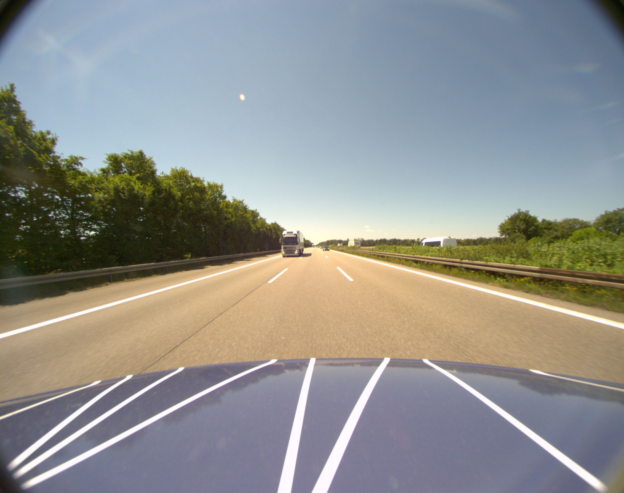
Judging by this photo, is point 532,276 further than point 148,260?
No

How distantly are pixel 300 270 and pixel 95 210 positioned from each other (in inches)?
484

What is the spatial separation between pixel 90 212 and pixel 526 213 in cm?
6724

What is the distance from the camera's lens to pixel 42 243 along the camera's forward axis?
392 inches

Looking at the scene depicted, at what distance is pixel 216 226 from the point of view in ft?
88.0

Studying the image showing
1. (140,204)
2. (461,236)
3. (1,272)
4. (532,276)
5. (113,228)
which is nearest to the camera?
(532,276)

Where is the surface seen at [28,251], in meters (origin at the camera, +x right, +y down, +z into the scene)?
(-12.36, 0.11, 9.50)

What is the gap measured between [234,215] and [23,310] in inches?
1052

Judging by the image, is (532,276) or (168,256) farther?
(168,256)

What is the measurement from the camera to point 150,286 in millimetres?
10162

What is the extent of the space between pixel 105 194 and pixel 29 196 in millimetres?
4063

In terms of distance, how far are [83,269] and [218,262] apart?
1114 cm

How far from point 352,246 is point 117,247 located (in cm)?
3775

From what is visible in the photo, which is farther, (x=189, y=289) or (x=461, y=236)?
(x=461, y=236)

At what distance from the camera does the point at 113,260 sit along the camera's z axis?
14.1 m

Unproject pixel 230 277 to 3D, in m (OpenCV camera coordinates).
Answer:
(-4.58, 1.60, 12.21)

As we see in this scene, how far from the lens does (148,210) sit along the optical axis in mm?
15974

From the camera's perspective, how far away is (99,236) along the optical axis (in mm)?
13144

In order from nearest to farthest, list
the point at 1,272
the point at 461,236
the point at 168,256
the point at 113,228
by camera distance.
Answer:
the point at 1,272 < the point at 113,228 < the point at 168,256 < the point at 461,236

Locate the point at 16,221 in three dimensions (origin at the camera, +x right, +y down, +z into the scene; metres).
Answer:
(-12.65, -1.17, 9.35)

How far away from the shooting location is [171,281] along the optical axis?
37.2ft

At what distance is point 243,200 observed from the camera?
121ft

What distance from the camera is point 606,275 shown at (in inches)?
216
